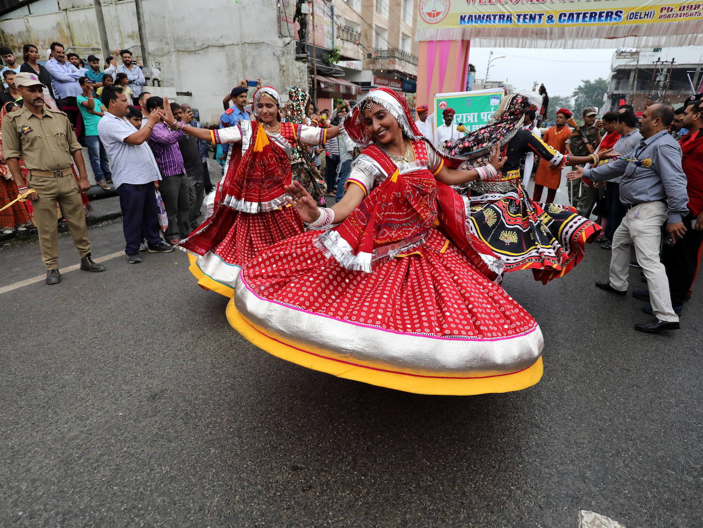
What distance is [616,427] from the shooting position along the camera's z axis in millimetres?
2293

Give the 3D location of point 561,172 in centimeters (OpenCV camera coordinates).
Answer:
(343, -149, 667)

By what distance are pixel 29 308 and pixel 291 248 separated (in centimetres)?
288

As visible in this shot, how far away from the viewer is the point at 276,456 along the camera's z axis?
205cm

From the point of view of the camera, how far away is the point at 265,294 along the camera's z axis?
6.78 ft

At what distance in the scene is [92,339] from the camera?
314cm

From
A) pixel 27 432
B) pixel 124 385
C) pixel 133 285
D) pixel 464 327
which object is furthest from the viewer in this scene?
pixel 133 285

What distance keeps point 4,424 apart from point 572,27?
10154 millimetres

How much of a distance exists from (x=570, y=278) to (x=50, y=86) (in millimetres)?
9697

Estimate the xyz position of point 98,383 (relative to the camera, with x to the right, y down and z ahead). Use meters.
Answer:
(-1.59, 0.75, 2.63)

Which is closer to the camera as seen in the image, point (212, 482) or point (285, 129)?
point (212, 482)

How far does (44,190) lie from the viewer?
13.8 ft

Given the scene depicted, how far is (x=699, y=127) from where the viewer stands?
3.44 metres

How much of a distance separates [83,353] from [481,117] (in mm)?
7383

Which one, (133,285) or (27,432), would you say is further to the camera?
(133,285)

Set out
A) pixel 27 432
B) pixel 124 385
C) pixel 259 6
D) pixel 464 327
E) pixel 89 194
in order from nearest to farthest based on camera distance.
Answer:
1. pixel 464 327
2. pixel 27 432
3. pixel 124 385
4. pixel 89 194
5. pixel 259 6

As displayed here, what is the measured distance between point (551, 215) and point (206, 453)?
2.94m

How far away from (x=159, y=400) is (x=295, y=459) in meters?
0.97

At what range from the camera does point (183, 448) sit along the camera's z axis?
210 cm

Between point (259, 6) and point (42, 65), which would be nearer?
point (42, 65)

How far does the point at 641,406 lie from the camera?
97.8 inches

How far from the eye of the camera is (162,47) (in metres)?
18.1

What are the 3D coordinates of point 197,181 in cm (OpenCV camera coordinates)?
(-227, -122, 614)
